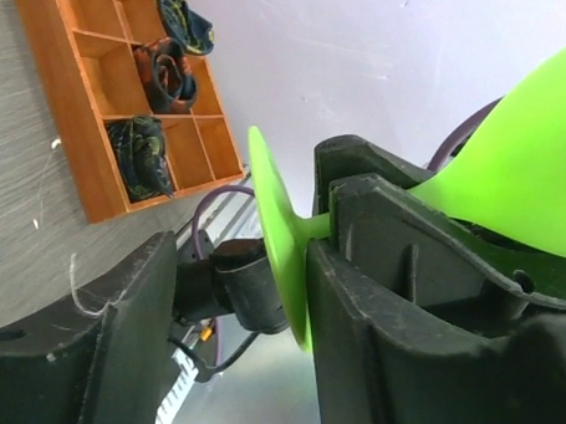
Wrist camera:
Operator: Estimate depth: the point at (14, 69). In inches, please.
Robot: 16.0 in
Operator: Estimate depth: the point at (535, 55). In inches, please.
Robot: 24.5 in
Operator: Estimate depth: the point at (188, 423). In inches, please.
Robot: 19.5 in
